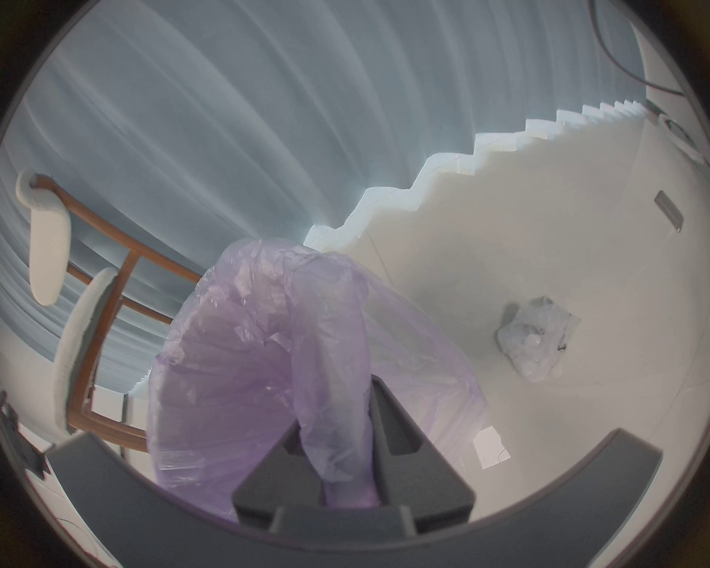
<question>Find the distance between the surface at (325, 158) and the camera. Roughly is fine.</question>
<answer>0.38 metres.</answer>
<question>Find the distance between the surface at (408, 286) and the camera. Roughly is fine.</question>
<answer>0.37 metres.</answer>
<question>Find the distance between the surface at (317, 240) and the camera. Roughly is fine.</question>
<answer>0.56 metres.</answer>
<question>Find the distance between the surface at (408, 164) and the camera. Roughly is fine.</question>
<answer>0.42 metres.</answer>
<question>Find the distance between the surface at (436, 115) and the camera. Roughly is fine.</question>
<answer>0.36 metres.</answer>
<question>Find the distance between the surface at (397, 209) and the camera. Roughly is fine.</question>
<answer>0.46 metres.</answer>
